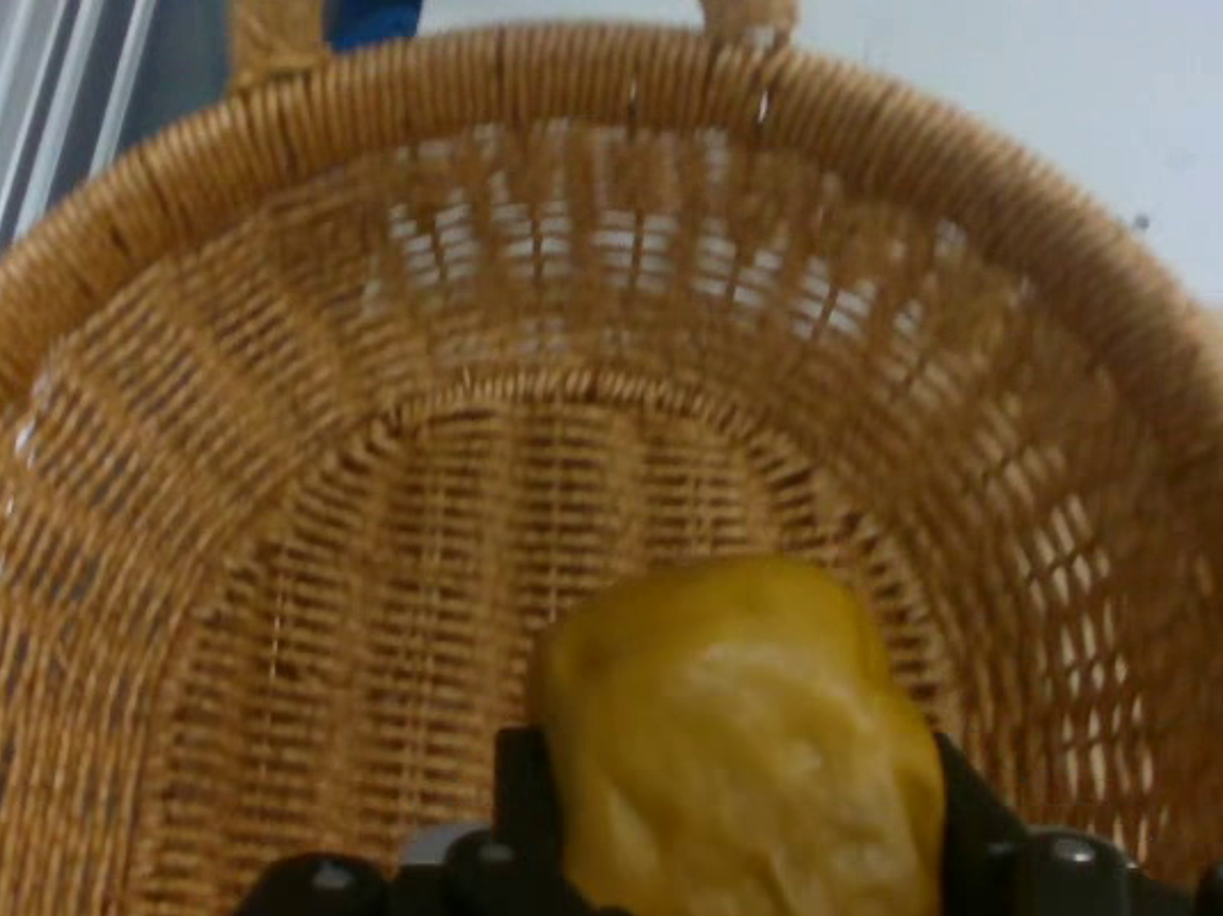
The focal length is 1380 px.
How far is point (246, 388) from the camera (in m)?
0.315
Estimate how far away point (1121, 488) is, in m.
0.245
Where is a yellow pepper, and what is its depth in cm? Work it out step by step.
Position in the image: (754, 782)
Edges: (560, 788), (945, 783)
Size in the image = sqrt((945 - 560)^2 + (788 - 783)^2) = 385 px
Physical size ≈ 4.2 cm
Depth = focal length * physical size / size in the image = 1380 * 4.2 / 385 = 15.1 cm
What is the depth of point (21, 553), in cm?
29.5
